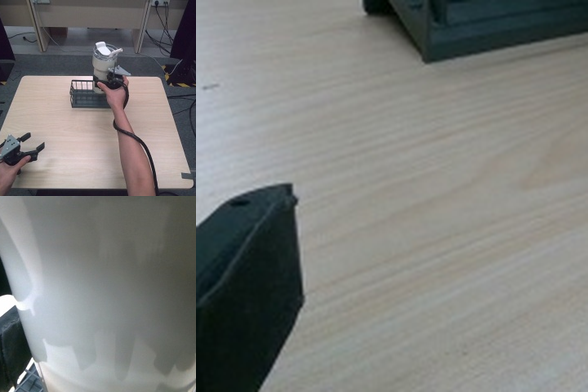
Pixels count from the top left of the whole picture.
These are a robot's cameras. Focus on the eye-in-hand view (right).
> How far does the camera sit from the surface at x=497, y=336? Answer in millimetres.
184 mm
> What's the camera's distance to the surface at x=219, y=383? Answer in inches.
2.9 in
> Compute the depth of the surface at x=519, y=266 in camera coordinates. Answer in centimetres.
21.0 cm
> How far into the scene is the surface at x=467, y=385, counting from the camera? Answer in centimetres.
17.0 cm
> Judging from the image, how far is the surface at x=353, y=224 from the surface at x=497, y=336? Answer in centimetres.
7.9 cm
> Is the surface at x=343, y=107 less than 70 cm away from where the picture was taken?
yes
